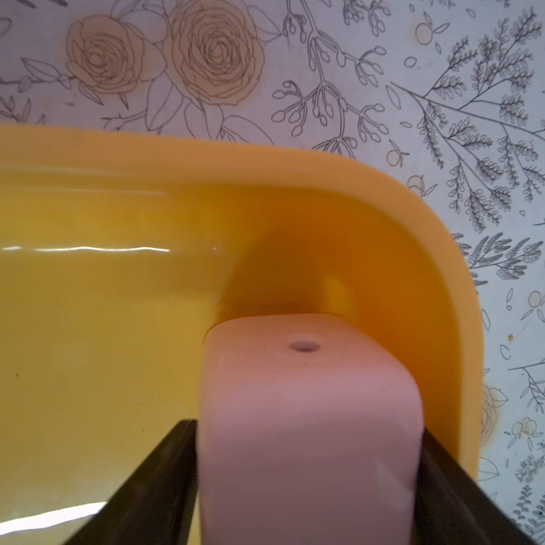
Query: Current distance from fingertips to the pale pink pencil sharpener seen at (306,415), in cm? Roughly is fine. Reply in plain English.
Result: Distance from the claw tips to the pale pink pencil sharpener seen at (306,415) is estimated at 3 cm.
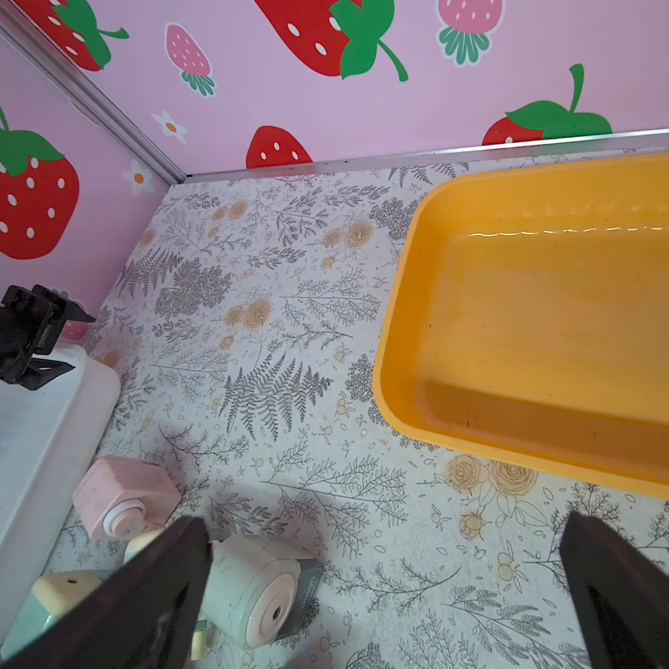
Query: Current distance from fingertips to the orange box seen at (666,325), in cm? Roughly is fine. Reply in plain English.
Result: Distance from the claw tips to the orange box seen at (666,325) is estimated at 33 cm.
